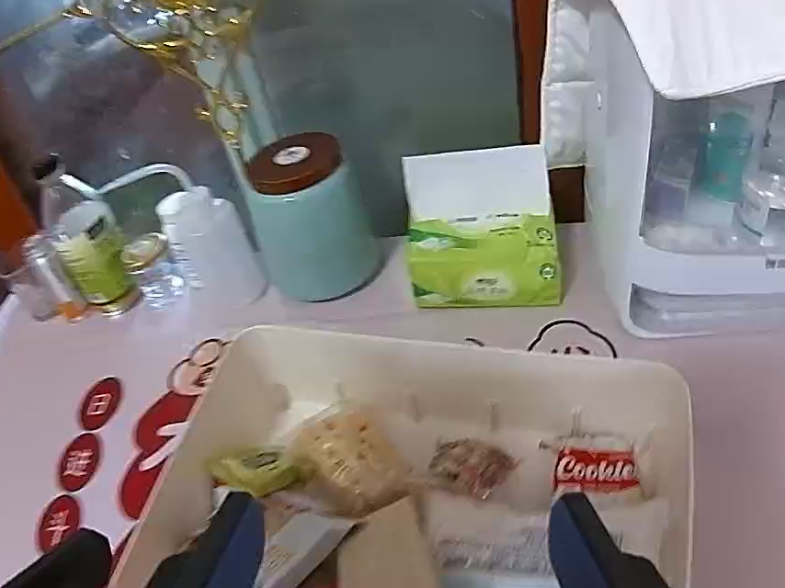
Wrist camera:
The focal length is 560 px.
> If this image were mirrored top-to-bottom, would the teal canister seen at x=319, y=247 then be to the right or left of the green tissue pack seen at x=483, y=230?
Left.
> In a mirror-image copy of the picture, is the green tissue pack seen at x=483, y=230 farther right than the teal canister seen at x=319, y=247?
No.
